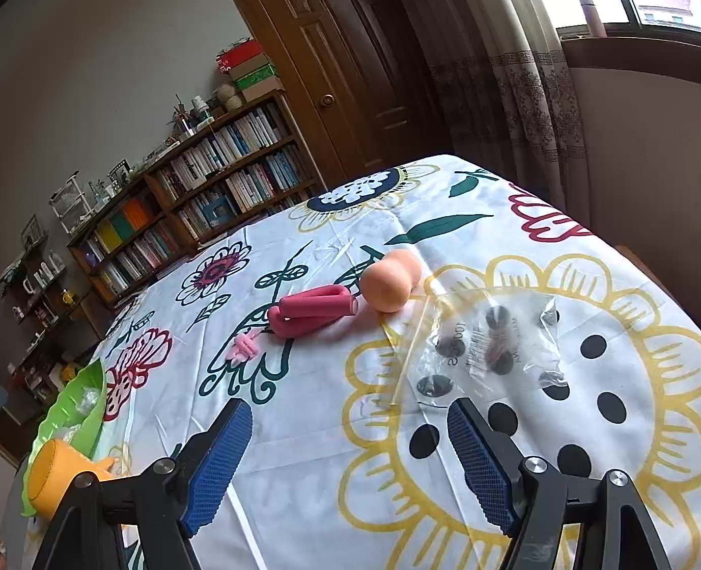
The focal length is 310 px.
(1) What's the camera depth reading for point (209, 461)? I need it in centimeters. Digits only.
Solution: 7.3
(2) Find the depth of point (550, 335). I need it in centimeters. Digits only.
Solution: 16.3
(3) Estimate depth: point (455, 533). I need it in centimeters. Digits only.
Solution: 10.1
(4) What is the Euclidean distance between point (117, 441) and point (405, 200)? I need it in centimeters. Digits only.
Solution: 44.6
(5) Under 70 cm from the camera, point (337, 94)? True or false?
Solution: False.
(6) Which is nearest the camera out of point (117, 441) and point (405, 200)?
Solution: point (117, 441)
